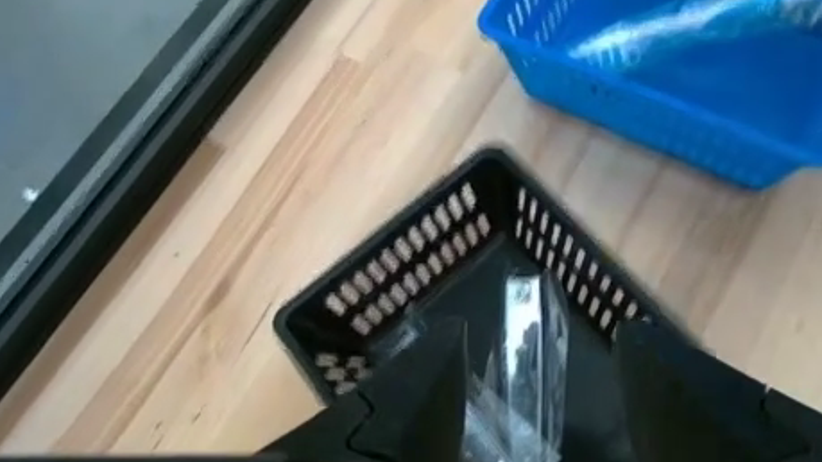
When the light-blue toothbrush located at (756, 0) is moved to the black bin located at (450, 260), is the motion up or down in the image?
Down.

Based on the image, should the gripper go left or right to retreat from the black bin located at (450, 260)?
Right.

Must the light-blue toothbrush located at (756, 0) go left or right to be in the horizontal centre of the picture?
Left.

